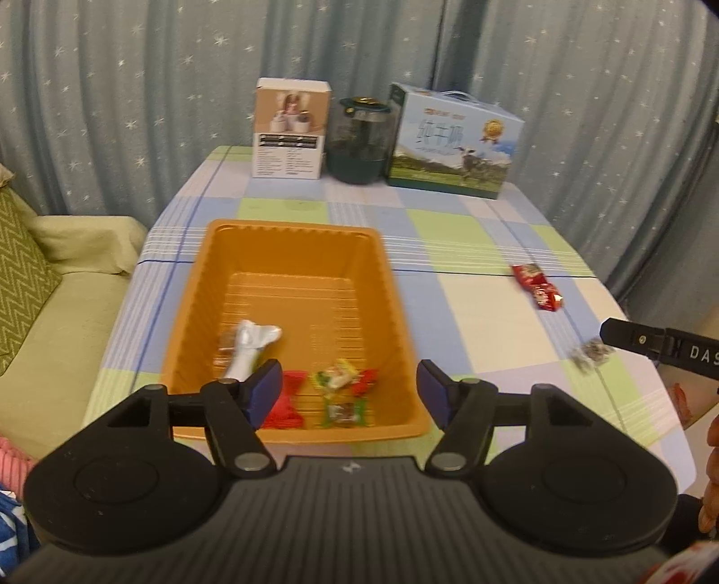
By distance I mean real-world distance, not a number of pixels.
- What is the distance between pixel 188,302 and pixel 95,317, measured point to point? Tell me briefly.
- ~64.4 centimeters
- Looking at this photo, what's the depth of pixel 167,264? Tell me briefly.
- Roughly 40.7 centimeters.
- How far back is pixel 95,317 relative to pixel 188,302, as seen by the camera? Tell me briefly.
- 39.0 centimeters, approximately.
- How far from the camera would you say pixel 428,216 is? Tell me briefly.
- Depth: 59.8 centimeters.
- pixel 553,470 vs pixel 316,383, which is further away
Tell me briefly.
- Pixel 316,383 is the farther one.
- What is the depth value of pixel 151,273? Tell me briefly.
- Its depth is about 39.1 centimeters.
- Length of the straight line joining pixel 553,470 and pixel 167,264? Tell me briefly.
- About 46.4 centimeters.
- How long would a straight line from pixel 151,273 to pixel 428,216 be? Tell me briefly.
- My estimate is 47.0 centimeters.
